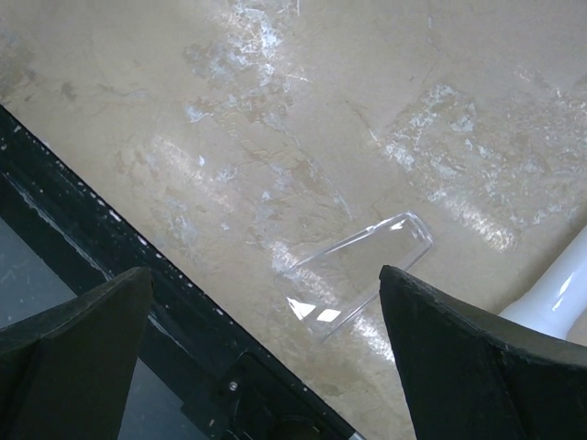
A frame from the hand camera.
Say the depth of the spot at column 176, row 84. -> 39.7 centimeters, roughly.
What's the distance from my viewpoint to the spot at column 581, row 172? -> 32.0 centimeters or so.
how far apart the spot at column 581, row 172 and the spot at column 448, row 192 -> That's roughly 9.5 centimeters.
What's the depth of the spot at column 273, row 268 in this frame? -> 39.2 centimeters or so.
What's the camera's distance to the spot at column 230, row 242? -> About 40.0 centimeters from the camera.
Check: the spot at column 448, row 192 nearer than 15 centimeters to camera? -> No
What's the distance from my viewpoint to the spot at column 359, row 43? -> Looks like 35.0 centimeters.
